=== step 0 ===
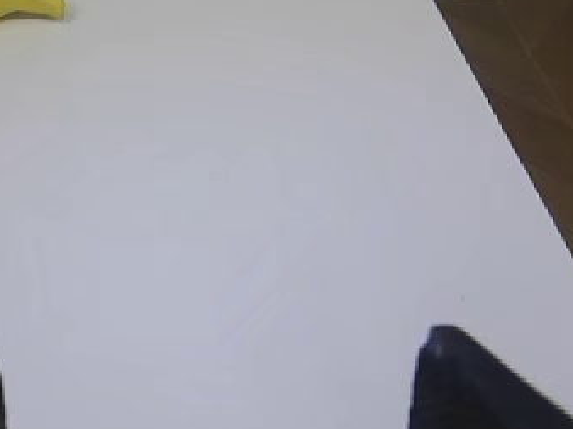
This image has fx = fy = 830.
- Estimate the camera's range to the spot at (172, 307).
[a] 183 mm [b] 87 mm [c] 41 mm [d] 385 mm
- [d] 385 mm
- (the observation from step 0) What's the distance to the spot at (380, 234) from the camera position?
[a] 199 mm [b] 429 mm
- [b] 429 mm
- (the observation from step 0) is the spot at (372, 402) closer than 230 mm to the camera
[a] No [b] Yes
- [a] No
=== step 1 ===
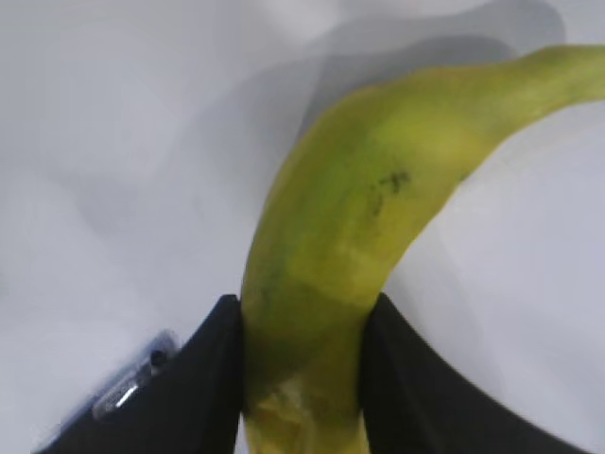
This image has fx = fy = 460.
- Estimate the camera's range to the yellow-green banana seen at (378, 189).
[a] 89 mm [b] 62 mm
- [a] 89 mm
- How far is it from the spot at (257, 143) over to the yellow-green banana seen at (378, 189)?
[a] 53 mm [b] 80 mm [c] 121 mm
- [a] 53 mm
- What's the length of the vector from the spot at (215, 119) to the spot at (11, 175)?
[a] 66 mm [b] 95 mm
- [a] 66 mm
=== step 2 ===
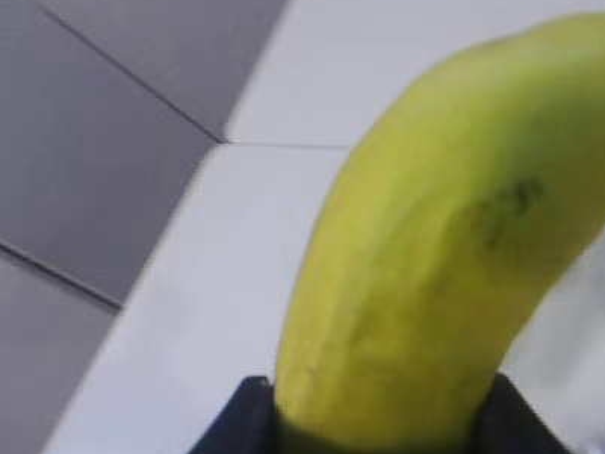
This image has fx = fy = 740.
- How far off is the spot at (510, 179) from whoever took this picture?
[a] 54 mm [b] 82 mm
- [b] 82 mm
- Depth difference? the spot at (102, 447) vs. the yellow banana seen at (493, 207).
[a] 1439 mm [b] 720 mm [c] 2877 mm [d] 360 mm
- [b] 720 mm
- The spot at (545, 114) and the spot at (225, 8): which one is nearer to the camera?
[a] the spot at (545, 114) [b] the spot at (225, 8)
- [a] the spot at (545, 114)
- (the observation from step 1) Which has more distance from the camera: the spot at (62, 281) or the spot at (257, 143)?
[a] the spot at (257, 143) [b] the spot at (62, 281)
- [b] the spot at (62, 281)
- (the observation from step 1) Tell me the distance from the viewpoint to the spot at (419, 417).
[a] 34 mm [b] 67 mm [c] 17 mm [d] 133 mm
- [b] 67 mm
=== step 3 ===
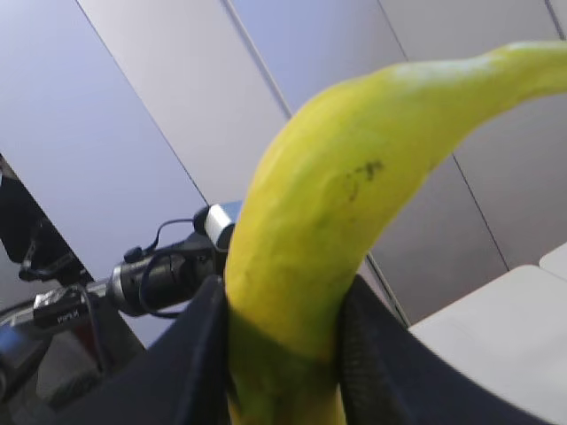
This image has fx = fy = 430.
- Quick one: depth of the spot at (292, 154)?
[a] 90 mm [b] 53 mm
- [a] 90 mm
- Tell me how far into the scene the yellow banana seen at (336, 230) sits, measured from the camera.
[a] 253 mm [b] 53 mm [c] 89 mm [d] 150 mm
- [c] 89 mm
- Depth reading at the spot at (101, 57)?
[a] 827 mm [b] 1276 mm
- [b] 1276 mm
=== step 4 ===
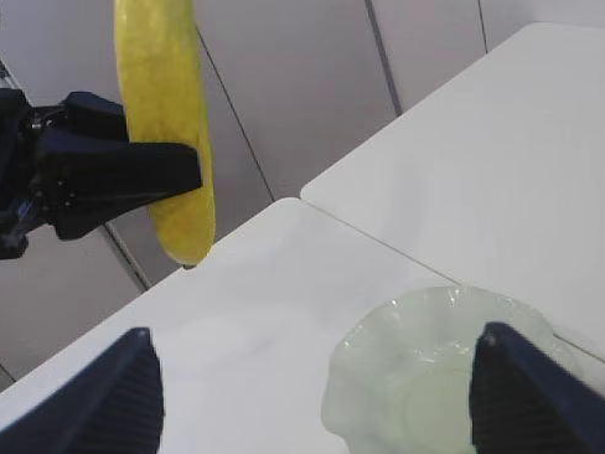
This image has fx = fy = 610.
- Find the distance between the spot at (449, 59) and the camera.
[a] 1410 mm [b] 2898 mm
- [a] 1410 mm
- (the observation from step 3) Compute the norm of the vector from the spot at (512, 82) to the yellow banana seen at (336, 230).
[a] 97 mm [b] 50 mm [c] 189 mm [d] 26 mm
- [b] 50 mm
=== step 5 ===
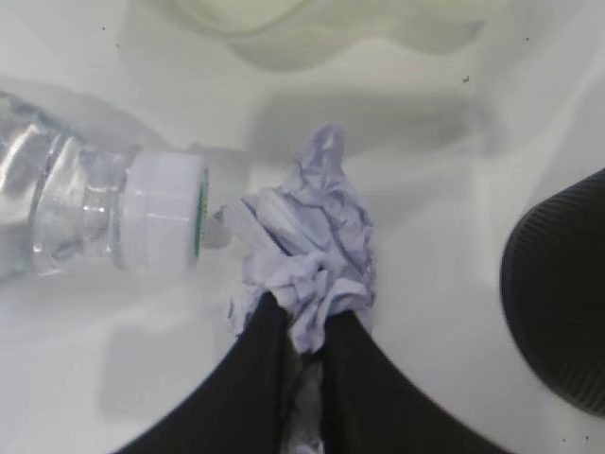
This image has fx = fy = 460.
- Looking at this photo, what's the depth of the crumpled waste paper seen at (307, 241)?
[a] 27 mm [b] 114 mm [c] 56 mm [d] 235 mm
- [b] 114 mm
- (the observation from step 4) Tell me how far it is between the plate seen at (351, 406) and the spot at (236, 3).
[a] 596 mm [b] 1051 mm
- [b] 1051 mm
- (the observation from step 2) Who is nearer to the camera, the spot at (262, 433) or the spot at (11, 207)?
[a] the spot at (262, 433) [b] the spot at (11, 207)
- [a] the spot at (262, 433)
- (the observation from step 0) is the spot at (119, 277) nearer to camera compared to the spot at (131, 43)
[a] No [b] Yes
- [b] Yes
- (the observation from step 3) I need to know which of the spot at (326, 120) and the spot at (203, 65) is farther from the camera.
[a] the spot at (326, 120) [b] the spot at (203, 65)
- [b] the spot at (203, 65)
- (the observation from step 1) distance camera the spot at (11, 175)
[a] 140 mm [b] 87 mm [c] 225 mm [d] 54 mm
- [a] 140 mm
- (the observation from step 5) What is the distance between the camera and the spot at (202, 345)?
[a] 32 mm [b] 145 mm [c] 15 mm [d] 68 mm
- [b] 145 mm
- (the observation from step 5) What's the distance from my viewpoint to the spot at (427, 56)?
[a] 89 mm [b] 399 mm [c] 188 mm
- [c] 188 mm
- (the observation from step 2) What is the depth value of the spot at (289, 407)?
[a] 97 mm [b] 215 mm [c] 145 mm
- [a] 97 mm
